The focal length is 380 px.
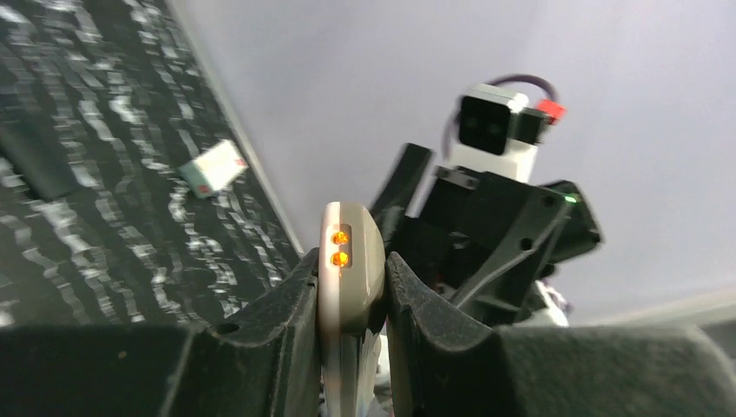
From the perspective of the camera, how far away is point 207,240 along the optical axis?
55.4cm

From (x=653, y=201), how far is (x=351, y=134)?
0.58 metres

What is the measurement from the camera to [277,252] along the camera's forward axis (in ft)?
2.36

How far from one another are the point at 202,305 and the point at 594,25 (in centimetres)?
74.2

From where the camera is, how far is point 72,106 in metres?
0.43

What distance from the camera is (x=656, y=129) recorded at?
641 mm

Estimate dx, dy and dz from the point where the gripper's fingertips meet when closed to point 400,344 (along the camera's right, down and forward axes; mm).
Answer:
(11, 12, -64)

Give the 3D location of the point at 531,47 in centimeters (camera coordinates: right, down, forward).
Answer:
(29.3, -28.3, 63.9)

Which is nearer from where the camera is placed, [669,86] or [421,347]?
[421,347]

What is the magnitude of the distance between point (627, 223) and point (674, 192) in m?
0.09

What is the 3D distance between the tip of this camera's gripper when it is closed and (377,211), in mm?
99

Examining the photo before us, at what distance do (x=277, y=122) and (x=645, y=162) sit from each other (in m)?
0.70

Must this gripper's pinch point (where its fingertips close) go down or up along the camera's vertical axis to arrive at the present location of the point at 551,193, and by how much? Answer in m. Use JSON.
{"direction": "up", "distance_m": 0.029}

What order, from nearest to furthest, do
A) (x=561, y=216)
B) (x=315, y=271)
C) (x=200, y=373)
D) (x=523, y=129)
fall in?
1. (x=200, y=373)
2. (x=315, y=271)
3. (x=561, y=216)
4. (x=523, y=129)

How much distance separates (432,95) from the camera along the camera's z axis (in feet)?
2.30

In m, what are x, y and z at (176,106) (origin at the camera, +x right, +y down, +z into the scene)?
(-0.297, -0.170, 0.600)

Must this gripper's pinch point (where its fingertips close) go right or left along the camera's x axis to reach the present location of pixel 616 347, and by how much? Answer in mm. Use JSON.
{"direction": "right", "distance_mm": 25}

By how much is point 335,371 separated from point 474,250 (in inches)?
6.73

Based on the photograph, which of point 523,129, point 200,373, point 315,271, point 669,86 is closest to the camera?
point 200,373

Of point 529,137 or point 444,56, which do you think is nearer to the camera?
point 529,137

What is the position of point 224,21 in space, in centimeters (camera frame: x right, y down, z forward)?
(-27.5, -38.3, 74.8)

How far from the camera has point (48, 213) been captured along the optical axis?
1.193ft

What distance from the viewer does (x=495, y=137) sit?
0.26 metres

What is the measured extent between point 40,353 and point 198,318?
50.5cm

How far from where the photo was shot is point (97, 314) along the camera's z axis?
37.1 centimetres

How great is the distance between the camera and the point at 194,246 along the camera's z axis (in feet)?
1.73

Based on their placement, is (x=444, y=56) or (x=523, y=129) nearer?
(x=523, y=129)
